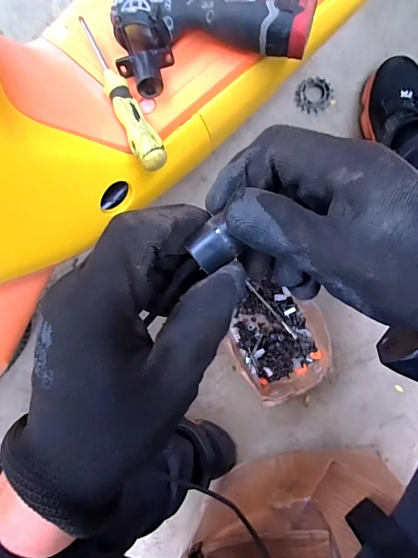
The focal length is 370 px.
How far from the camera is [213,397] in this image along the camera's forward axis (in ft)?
2.121

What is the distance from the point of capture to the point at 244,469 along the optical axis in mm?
597

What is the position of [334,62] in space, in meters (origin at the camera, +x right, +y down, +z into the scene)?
(0.230, -0.396, 0.672)

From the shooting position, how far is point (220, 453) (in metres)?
0.585

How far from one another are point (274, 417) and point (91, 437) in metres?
0.533

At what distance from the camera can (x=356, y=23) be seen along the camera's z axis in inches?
26.68

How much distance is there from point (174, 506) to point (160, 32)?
1.760ft

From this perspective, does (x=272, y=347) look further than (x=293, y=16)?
Yes

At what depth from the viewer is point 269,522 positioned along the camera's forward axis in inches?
17.65

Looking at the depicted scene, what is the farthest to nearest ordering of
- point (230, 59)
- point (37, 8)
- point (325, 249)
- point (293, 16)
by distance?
point (37, 8)
point (230, 59)
point (293, 16)
point (325, 249)

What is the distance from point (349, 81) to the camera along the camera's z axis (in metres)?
0.667

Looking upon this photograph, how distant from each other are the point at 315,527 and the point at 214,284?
1.339 ft

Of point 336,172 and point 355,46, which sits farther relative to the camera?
point 355,46

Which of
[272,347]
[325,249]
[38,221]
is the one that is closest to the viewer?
[325,249]

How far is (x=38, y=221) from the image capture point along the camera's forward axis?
21.54 inches

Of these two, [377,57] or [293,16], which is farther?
[377,57]

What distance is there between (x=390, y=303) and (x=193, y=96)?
1.100ft

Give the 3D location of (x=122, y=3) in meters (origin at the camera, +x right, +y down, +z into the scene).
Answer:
(-0.083, -0.266, 0.354)

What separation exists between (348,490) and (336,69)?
0.677m

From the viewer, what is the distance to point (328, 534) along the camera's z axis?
429mm

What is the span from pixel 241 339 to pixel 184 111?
0.386 meters

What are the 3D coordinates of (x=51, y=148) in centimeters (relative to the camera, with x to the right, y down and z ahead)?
(-23.5, -19.4, 54.7)

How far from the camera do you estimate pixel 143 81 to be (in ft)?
1.236
